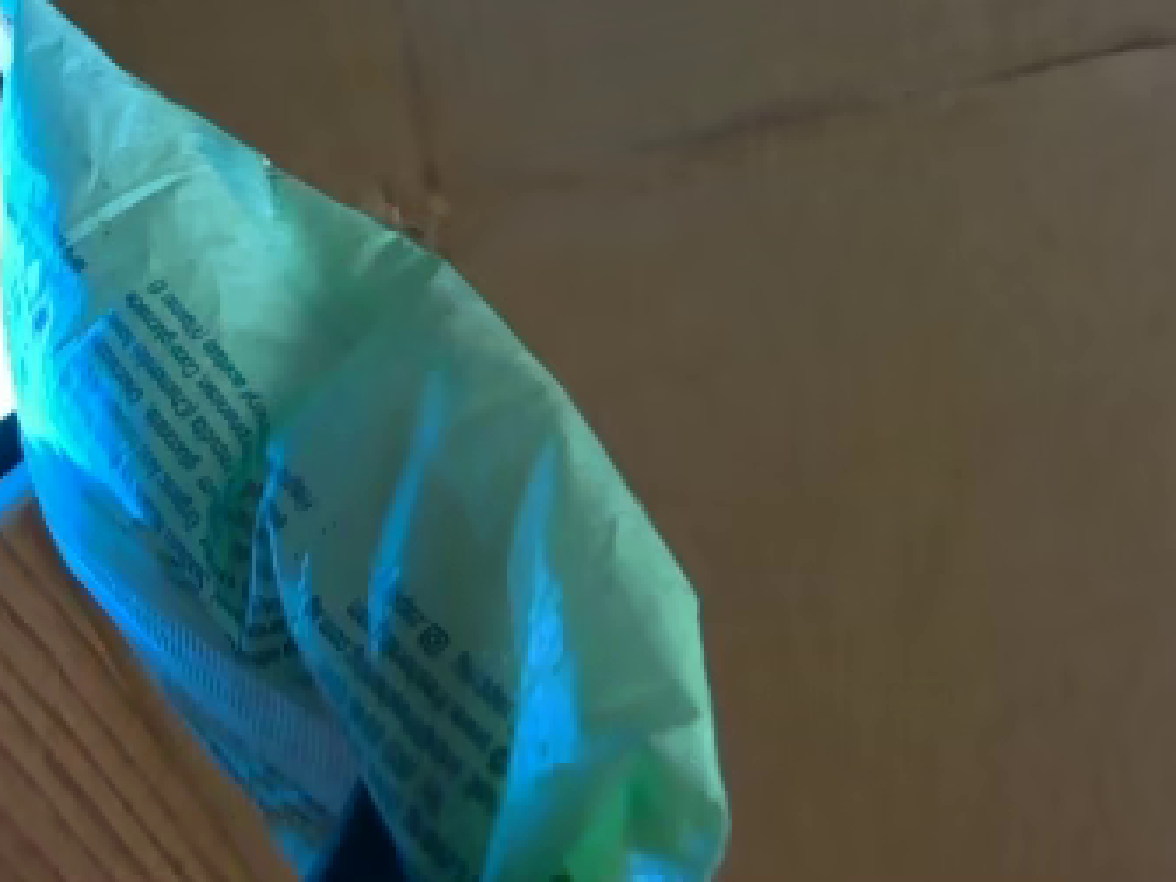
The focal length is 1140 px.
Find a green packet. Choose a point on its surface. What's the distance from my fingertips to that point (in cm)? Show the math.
Where the fingertips would meet: at (494, 796), depth ≈ 9.5 cm
Green packet: at (348, 523), depth ≈ 7.9 cm
Forward = object depth - fingertip depth = 7.9 - 9.5 = -1.6 cm
Right of the fingertips ≈ -1.0 cm
Down from the fingertips ≈ -2.5 cm
Total distance = sqrt(forward^2 + right^2 + down^2) = sqrt((-1.6)^2 + (-1.0)^2 + (-2.5)^2) = 3.1 cm
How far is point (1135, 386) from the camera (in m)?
0.222
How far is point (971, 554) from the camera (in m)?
0.250
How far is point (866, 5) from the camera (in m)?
0.193
